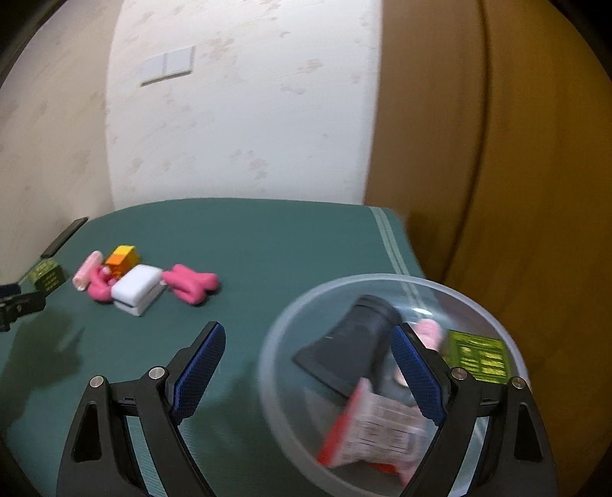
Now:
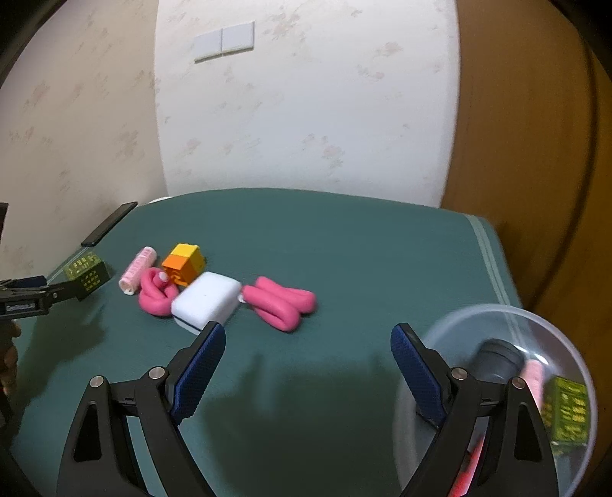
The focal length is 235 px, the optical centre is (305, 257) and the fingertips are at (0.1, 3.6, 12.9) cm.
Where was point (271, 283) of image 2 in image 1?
[185, 268]
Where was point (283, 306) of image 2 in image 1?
[192, 285]
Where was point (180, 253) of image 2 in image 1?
[120, 252]
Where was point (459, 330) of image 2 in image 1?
[341, 292]
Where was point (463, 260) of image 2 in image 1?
[360, 244]
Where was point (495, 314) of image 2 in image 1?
[387, 283]
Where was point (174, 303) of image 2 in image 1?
[112, 288]
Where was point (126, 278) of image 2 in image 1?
[79, 275]
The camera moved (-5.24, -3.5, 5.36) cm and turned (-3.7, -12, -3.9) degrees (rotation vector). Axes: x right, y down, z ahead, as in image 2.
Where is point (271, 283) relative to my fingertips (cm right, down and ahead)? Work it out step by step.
Same point in image 1: (185, 268)
Lens distortion: small
Corrected for the turn = (185, 268) rotated by (3.7, 12, 3.9) degrees = (242, 247)
Parallax in y = 247 − 283 = -36 px
Pixels from centre = 247 − 257 = -10 px
Depth = (focal length × move down − pixels from centre × move ahead) / parallax = (235 × (-3.5) − (-10) × 5.36) / (-36) = (-822.5 − (-53.6)) / (-36) = -768.9 / (-36) = 21.4 cm
Right of the camera = (x − centre x) × depth / focal length = (271 − 305) × 21.4 / 235 = -3.1 cm
Down from the camera = (y − centre y) × depth / focal length = (283 − 257) × 21.4 / 235 = 2.4 cm
Offset = (right, down, depth) − fingertips = (-3.1, 2.4, 21.4) − (0.1, 3.6, 12.9) = (-3.2, -1.2, 8.5) cm
Between the fingers? no
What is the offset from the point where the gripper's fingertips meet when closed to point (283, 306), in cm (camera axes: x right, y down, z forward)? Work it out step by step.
Same point in image 1: (192, 285)
Lens distortion: small
Corrected for the turn = (192, 285) rotated by (3.7, 12, 3.9) degrees = (247, 263)
Parallax in y = 263 − 306 = -43 px
Pixels from centre = 263 − 257 = 6 px
Depth = (focal length × move down − pixels from centre × move ahead) / parallax = (235 × (-3.5) − 6 × 5.36) / (-43) = (-822.5 − 32.16) / (-43) = -854.66 / (-43) = 19.9 cm
Right of the camera = (x − centre x) × depth / focal length = (283 − 305) × 19.9 / 235 = -1.9 cm
Down from the camera = (y − centre y) × depth / focal length = (306 − 257) × 19.9 / 235 = 4.1 cm
Offset = (right, down, depth) − fingertips = (-1.9, 4.1, 19.9) − (0.1, 3.6, 12.9) = (-2.0, 0.5, 7.0) cm
Between the fingers? no
